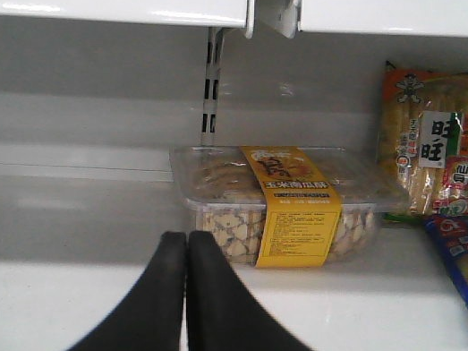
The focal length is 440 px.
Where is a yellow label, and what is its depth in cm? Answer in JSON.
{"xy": [302, 202], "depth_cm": 42.3}
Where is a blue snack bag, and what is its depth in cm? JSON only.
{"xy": [452, 234], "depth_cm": 50.2}
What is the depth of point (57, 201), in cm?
59.3
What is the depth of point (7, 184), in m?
0.630
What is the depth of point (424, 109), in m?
0.556
